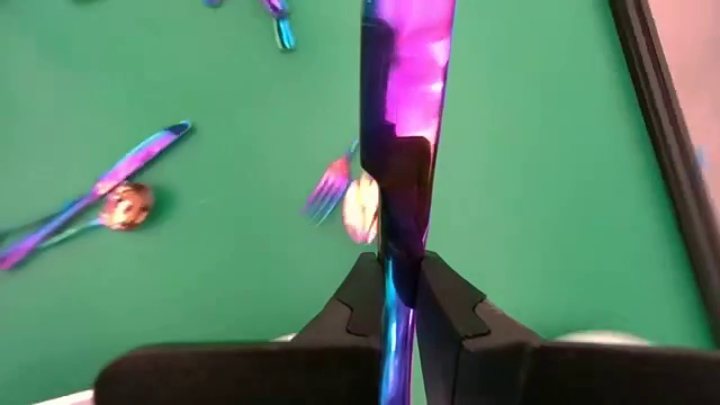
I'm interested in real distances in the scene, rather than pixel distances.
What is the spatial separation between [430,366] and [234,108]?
0.34 meters

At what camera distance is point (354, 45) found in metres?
0.36

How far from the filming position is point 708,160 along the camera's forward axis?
319 mm

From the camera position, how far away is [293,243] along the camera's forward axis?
1.115ft

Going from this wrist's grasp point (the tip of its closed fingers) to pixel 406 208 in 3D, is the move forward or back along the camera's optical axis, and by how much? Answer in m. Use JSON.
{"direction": "back", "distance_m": 0.021}

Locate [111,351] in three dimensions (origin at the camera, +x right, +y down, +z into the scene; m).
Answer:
(-0.232, 0.137, 0.337)

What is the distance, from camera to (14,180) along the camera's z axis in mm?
357

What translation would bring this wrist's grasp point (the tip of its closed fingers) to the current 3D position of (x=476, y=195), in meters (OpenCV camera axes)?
(0.097, -0.027, 0.228)

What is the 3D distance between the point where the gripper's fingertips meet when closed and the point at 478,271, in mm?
246

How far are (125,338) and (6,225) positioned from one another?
0.540 ft

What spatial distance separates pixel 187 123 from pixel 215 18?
0.11 metres

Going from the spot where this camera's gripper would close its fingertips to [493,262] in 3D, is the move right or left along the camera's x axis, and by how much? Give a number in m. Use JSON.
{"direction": "right", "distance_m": 0.111}

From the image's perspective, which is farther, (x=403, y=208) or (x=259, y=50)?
(x=259, y=50)

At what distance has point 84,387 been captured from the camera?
335 millimetres

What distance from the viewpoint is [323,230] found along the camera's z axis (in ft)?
1.11

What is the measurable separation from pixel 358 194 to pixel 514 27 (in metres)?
0.22

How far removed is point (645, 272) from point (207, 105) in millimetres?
439

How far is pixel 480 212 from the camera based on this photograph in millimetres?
336

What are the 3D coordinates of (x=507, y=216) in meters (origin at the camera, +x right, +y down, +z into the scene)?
(0.136, 0.011, 0.334)

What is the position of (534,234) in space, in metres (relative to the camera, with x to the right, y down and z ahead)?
(0.160, 0.027, 0.332)

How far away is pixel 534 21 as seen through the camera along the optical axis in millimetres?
350

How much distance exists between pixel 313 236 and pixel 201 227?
0.11 m

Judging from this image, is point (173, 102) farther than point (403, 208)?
Yes

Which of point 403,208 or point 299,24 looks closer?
point 403,208

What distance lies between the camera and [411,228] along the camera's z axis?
0.298ft
